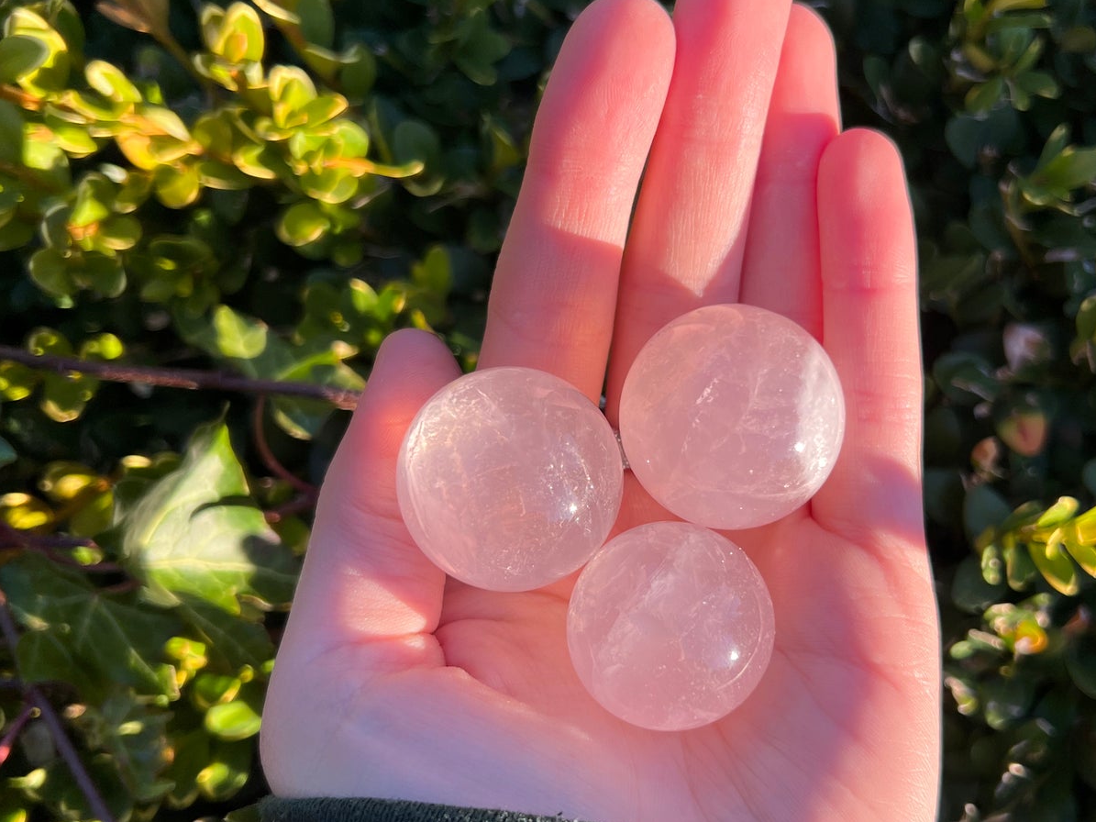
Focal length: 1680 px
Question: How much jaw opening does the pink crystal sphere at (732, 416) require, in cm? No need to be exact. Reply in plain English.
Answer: Around 5 centimetres across.

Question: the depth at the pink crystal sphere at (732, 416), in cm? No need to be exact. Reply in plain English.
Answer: It's roughly 35 centimetres from the lens.

